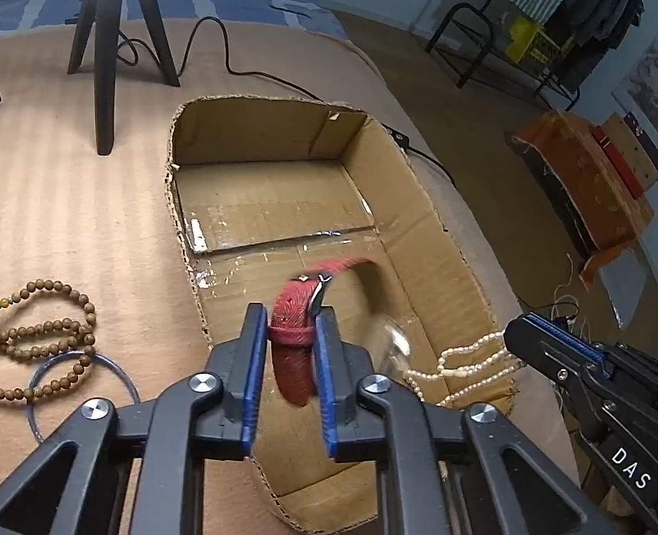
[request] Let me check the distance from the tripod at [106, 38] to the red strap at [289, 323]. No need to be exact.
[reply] Roughly 239 mm.
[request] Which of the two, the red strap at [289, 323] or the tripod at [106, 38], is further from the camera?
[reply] The tripod.
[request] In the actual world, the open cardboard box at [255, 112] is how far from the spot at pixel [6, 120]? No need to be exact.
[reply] Roughly 232 mm.
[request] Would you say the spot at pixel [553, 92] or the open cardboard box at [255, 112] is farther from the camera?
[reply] The spot at pixel [553, 92].
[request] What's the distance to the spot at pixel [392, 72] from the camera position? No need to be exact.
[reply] Roughly 1265 mm.
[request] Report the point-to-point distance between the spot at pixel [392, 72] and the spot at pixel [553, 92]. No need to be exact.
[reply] Roughly 2101 mm.
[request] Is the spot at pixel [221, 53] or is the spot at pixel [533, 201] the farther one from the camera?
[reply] The spot at pixel [533, 201].
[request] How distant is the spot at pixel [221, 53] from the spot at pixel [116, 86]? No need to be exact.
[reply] Roughly 140 mm.
